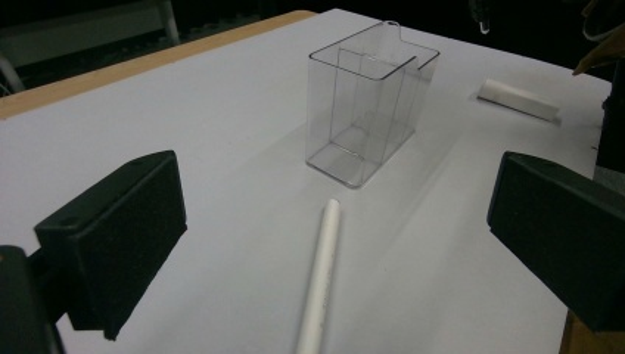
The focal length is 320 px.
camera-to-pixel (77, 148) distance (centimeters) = 30.7
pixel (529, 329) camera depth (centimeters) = 19.5
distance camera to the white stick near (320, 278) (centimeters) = 20.5
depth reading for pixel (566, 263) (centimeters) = 6.4
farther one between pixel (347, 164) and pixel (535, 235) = pixel (347, 164)
